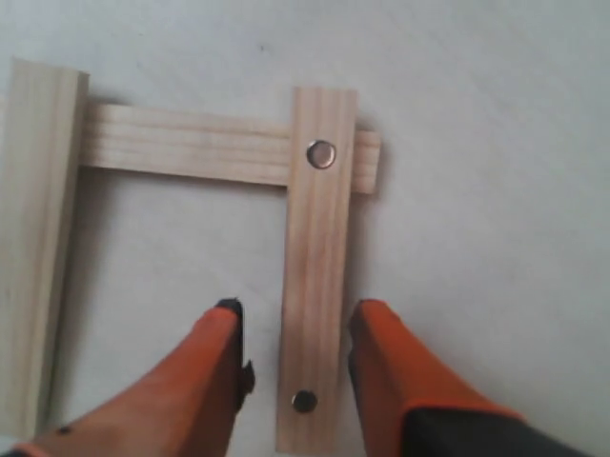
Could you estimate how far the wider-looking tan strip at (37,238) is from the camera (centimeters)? 13.0 centimeters
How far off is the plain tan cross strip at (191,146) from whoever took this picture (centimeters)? 13.2 centimeters
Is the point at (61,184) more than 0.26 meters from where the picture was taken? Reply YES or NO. NO
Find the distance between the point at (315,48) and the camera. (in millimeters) 137 millimeters
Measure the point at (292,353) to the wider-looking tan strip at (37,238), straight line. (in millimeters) 77 millimeters
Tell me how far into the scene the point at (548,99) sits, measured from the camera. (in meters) 0.140 meters
